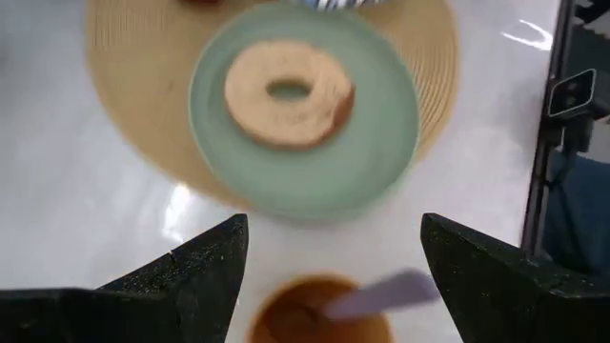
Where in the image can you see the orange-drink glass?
(319,312)

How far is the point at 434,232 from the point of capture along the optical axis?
0.098 meters

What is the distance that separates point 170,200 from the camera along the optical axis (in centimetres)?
26.8

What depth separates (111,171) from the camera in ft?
0.864

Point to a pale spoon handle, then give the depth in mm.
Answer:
(382, 292), 147 mm

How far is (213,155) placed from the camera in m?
0.257

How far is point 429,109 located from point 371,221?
0.136 meters

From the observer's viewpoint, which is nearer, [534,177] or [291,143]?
[291,143]

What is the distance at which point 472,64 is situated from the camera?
35.2cm

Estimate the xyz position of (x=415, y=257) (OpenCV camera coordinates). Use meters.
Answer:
(0.105, 0.081, 0.302)

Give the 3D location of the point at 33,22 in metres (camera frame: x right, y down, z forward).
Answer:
(-0.243, -0.135, 0.272)

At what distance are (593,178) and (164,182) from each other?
0.478 metres

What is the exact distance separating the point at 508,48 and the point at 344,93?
0.242m

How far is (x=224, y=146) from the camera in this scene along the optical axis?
0.871 feet

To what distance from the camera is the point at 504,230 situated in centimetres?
32.7

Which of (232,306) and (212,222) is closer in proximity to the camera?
(232,306)

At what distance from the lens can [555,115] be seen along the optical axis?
0.338 m
